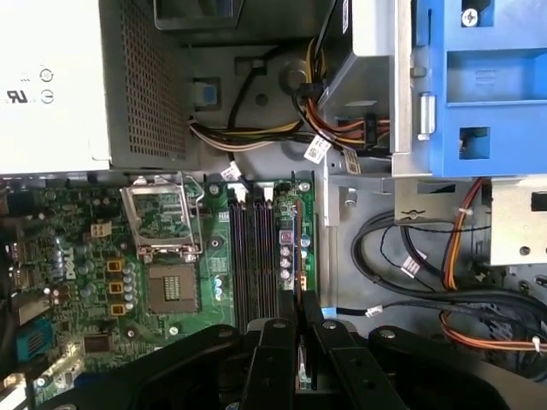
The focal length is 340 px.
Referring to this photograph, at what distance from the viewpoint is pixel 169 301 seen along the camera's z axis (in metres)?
0.278

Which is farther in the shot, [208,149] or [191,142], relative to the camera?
[208,149]

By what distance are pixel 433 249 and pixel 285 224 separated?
0.132 m

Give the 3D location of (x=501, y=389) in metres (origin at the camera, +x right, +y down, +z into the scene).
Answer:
(0.053, 0.042, 0.078)

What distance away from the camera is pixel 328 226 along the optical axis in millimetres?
281

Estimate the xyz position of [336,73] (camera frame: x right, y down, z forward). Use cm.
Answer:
(3.0, -6.5, 16.1)

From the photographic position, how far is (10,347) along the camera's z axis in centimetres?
22.8

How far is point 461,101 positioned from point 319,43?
0.116 metres

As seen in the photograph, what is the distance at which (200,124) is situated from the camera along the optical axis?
27.4cm

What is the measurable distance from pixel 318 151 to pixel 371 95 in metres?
0.066

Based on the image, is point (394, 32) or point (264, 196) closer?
point (394, 32)

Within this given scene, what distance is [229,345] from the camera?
0.338 feet

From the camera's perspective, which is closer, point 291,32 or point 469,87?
point 469,87

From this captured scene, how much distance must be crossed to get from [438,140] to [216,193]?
0.185 metres

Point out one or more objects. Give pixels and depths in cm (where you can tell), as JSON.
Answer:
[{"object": "open CPU socket", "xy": [173, 288], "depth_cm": 27.9}, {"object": "ram", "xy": [297, 257]}]

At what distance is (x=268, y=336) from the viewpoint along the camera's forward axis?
11.1 centimetres

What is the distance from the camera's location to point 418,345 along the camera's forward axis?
0.333ft

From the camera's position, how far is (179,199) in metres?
0.271
